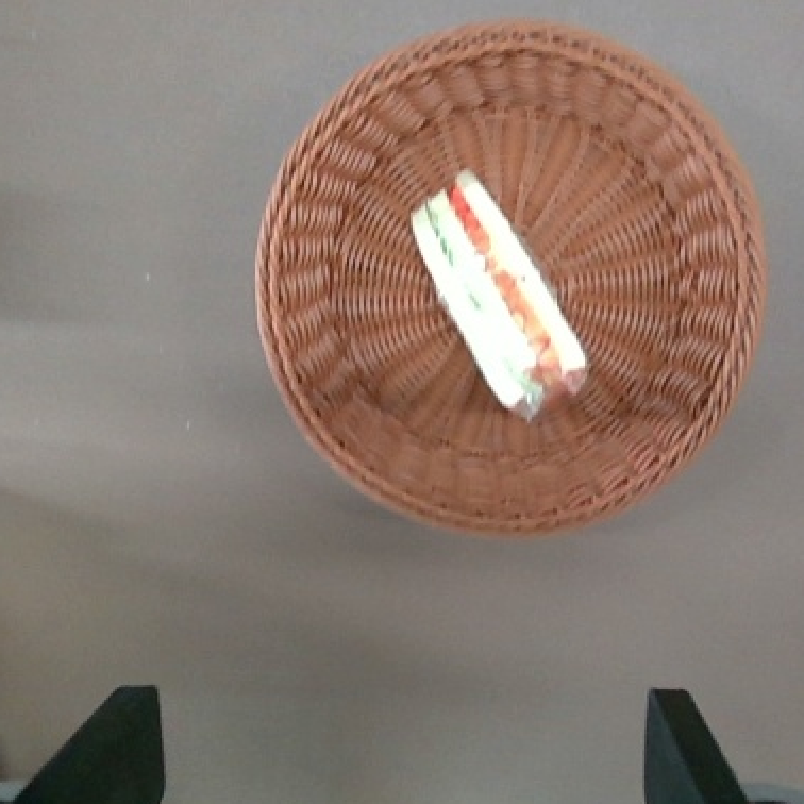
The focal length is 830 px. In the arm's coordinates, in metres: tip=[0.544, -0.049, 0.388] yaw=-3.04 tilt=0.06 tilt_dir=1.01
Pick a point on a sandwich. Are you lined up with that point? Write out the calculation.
Sandwich: pixel (498, 298)
Spot straight below the gripper: (469, 394)
Error right in the image ≈ 0.020 m
Error up in the image ≈ 0.063 m
Image right, in the arm's axes = (cos(yaw), sin(yaw)) = (cos(-3.04), sin(-3.04)) = (-0.995, -0.101)
Image up, in the arm's axes = (-sin(yaw), cos(yaw)) = (0.101, -0.995)
Move = error right × image right + error up × image up = 0.020 × (-0.995, -0.101) + 0.063 × (0.101, -0.995) = (-0.014, -0.065) m
New position = tip + move = (0.544, -0.049) + (-0.014, -0.065) = (0.530, -0.114) m
Length of the move = √((-0.014)² + (-0.065)²) = 0.066 m
Lined up (within 0.02 m)? 0.066 ≥ 0.02, so no
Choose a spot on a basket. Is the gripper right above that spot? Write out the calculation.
Basket: pixel (343, 194)
Spot straight below the gripper: (469, 394)
Error right in the image ≈ -0.074 m
Error up in the image ≈ 0.124 m
Image right, in the arm's axes = (cos(yaw), sin(yaw)) = (cos(-3.04), sin(-3.04)) = (-0.995, -0.101)
Image up, in the arm's axes = (-sin(yaw), cos(yaw)) = (0.101, -0.995)
Move = error right × image right + error up × image up = -0.074 × (-0.995, -0.101) + 0.124 × (0.101, -0.995) = (0.086, -0.116) m
New position = tip + move = (0.544, -0.049) + (0.086, -0.116) = (0.630, -0.165) m
Length of the move = √(0.086² + (-0.116)²) = 0.144 m
Lined up (within 0.02 m)? 0.144 ≥ 0.02, so no
